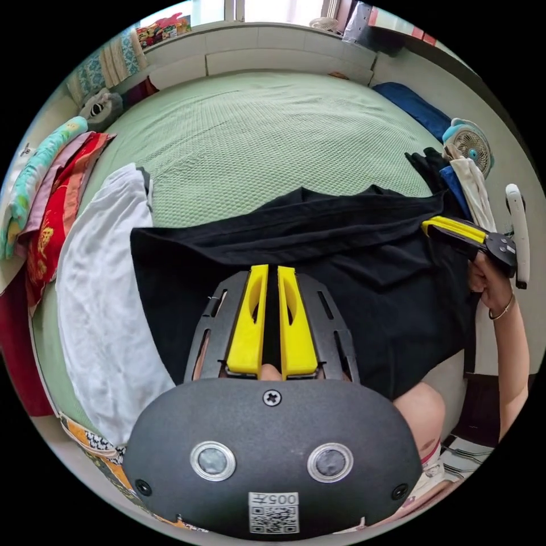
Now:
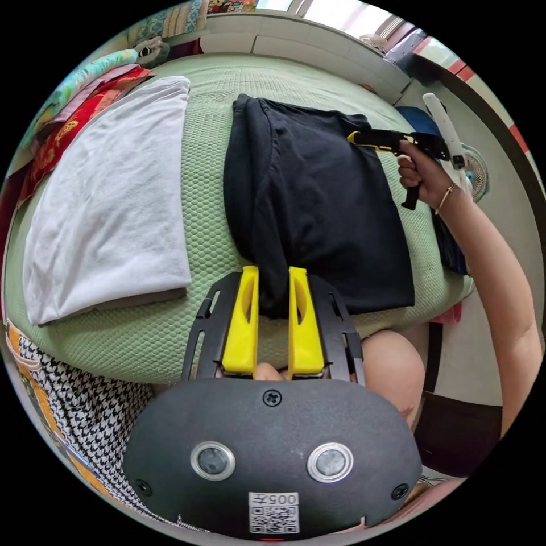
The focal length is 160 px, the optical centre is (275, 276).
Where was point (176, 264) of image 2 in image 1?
hidden
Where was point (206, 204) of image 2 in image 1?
hidden
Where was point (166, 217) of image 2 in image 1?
hidden
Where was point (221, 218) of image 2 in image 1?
hidden
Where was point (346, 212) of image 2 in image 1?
[366, 306]
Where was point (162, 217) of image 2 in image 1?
hidden
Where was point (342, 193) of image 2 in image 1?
[360, 282]
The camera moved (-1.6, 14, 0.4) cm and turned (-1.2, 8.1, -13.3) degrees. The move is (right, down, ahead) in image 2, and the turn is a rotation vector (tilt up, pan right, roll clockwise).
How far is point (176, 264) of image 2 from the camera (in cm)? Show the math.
In image 1: hidden, so can't triangulate
Depth ≈ 12.3 cm
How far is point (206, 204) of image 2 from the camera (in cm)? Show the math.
In image 1: hidden, so can't triangulate
Depth ≈ 14.3 cm
